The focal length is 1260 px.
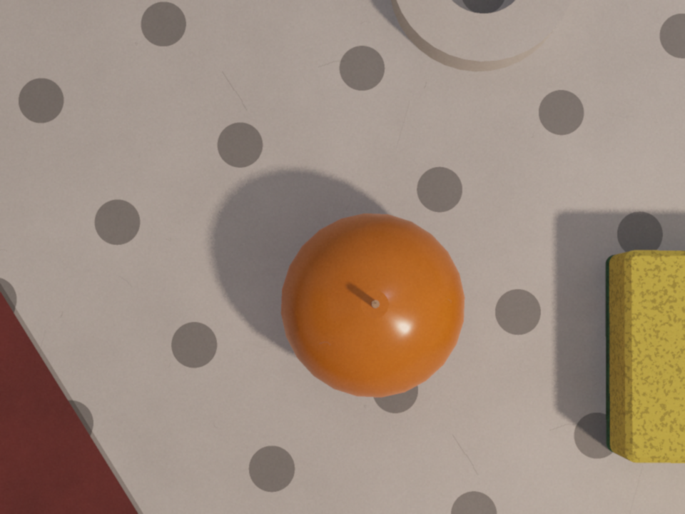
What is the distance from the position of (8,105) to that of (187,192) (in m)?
0.074

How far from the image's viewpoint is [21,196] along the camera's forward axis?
466mm

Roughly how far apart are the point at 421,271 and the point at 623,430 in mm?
92

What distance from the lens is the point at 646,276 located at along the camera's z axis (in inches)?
16.92

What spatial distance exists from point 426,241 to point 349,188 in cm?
5.6

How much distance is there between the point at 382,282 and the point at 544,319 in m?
0.085

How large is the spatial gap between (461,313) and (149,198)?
0.126 meters

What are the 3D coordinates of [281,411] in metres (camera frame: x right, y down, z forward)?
(-0.022, 0.057, 0.462)

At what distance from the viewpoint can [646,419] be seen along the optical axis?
42.8 centimetres

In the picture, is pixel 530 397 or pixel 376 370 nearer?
pixel 376 370

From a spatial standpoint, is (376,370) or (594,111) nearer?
(376,370)

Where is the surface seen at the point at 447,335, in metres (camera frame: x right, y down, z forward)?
(0.035, 0.026, 0.417)

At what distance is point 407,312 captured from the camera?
407 mm

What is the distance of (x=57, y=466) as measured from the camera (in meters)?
1.282

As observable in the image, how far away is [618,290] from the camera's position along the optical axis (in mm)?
440

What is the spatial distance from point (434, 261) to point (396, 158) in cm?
6.4

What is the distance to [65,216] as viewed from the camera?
466mm

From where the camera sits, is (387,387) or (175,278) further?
(175,278)

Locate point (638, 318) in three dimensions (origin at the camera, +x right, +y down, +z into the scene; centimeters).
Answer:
(10.1, 2.1, 42.9)

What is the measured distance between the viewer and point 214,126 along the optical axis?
0.467 meters

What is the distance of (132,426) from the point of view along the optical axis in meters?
0.462
